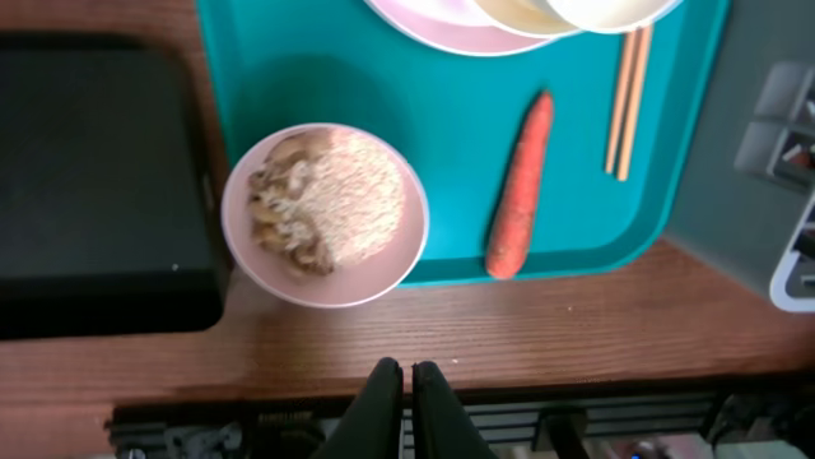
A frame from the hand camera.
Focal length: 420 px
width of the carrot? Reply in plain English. 21 millimeters
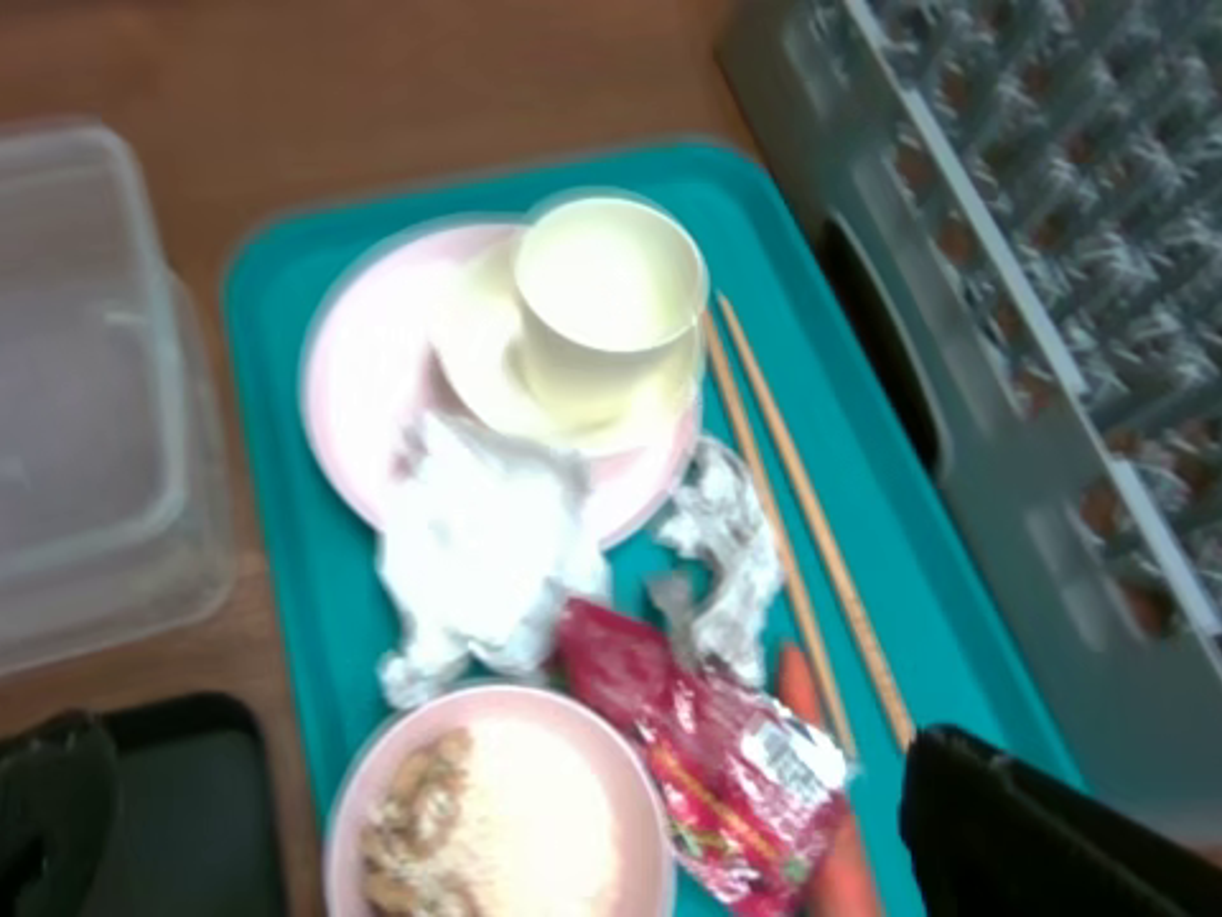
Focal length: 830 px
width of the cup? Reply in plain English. 72 millimeters
